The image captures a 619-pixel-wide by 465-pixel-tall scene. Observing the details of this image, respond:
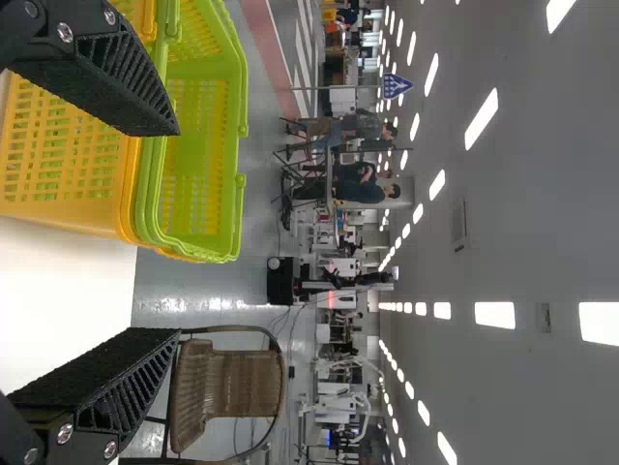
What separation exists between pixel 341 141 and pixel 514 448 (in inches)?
170.76

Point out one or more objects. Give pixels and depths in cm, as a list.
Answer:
- green basket (198,160): 61.6 cm

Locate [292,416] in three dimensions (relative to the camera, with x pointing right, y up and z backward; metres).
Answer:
(-0.355, -3.113, -6.348)

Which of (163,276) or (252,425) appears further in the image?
(252,425)

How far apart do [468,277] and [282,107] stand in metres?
3.639

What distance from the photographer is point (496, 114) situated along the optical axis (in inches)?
170.50

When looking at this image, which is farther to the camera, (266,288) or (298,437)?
(298,437)

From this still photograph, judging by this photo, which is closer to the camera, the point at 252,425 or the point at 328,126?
the point at 252,425

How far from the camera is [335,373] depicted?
8.199m

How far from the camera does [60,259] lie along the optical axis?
53.1cm

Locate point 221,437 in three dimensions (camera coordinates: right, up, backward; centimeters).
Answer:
(-75.8, -171.4, -312.8)

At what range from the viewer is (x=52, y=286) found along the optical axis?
1.697 feet

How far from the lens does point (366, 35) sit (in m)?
8.411

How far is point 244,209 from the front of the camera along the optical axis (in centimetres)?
374.3

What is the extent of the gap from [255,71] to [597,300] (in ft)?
12.622

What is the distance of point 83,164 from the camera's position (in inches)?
15.47

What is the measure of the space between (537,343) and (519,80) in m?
2.541

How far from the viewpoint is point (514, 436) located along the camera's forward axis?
383.2cm
